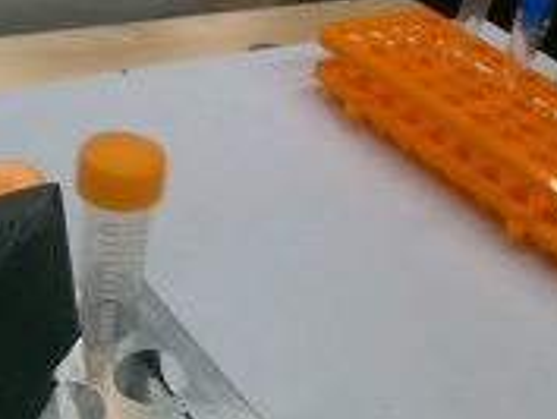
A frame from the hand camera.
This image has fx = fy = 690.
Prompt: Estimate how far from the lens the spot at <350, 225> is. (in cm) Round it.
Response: I'd say 37 centimeters.

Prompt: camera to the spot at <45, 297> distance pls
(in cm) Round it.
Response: Looks like 8 centimeters.

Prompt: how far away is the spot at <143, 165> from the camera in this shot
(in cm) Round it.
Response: About 17 centimeters.

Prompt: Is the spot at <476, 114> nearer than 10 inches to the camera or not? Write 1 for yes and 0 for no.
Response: 0

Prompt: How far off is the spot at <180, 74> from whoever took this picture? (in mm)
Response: It's roughly 470 millimeters from the lens.

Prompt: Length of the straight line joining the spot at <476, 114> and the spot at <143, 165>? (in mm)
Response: Looks like 285 millimeters.

